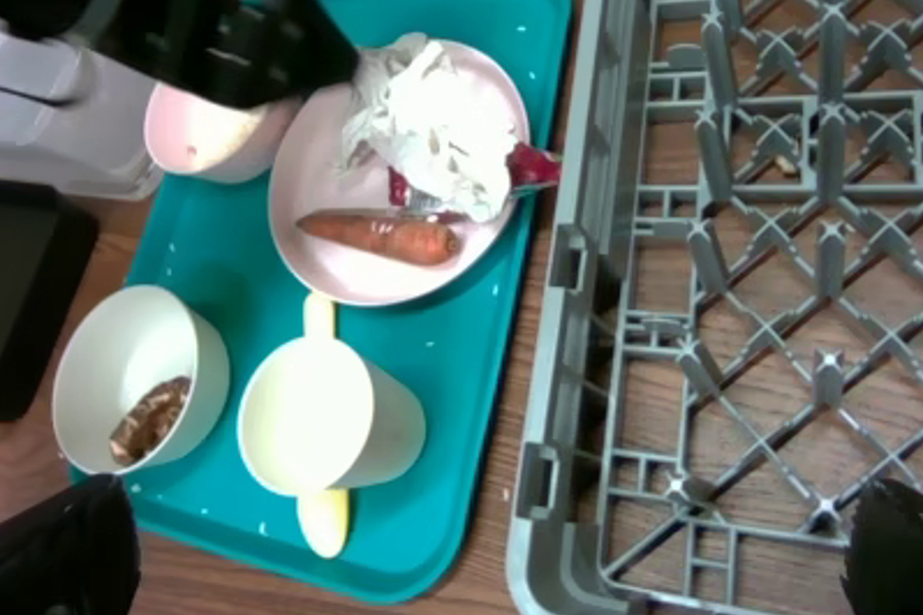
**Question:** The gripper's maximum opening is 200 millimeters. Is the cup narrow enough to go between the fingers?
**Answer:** Yes

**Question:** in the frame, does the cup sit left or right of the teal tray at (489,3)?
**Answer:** Left

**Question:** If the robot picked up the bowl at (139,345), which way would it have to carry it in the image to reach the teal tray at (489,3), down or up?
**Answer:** Up

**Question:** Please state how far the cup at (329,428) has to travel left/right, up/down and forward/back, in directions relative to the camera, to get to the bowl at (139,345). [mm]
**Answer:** 160 millimeters left, 21 millimeters up and 140 millimeters forward

